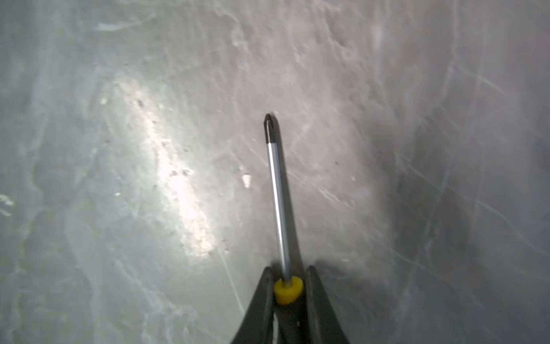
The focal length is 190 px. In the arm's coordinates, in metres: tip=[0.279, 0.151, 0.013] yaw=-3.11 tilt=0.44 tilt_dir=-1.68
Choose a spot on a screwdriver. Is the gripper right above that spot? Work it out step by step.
Screwdriver: at (278, 202)
Going straight down, the gripper lands at: (281, 276)
Error right in the picture ≈ -0.002 m
Error up in the picture ≈ 0.034 m
Picture right, in the arm's axes = (cos(yaw), sin(yaw)) = (cos(-3.11), sin(-3.11)) = (-1.000, -0.032)
Picture up, in the arm's axes = (-sin(yaw), cos(yaw)) = (0.032, -1.000)
Move = error right × picture right + error up × picture up = -0.002 × (-1.000, -0.032) + 0.034 × (0.032, -1.000) = (0.003, -0.034) m
Goal = tip + move = (0.279, 0.151) + (0.003, -0.034) = (0.282, 0.117) m
Length of the move = √(0.003² + (-0.034)²) = 0.034 m
Lined up (within 0.02 m)? 0.034 ≥ 0.02, so no
